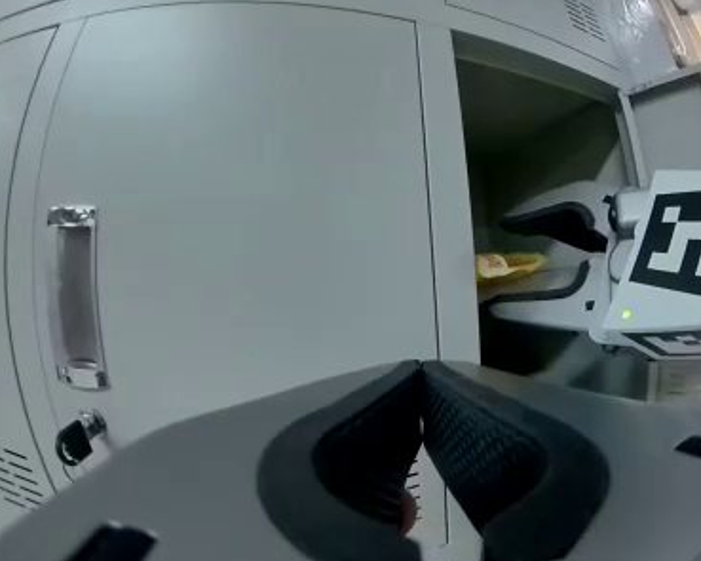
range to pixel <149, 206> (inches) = 6.0
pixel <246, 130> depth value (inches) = 6.1
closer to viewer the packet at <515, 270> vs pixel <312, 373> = pixel <312, 373>
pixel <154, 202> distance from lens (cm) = 15.3
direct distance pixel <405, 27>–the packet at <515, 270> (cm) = 21.5
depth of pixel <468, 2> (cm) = 16.1
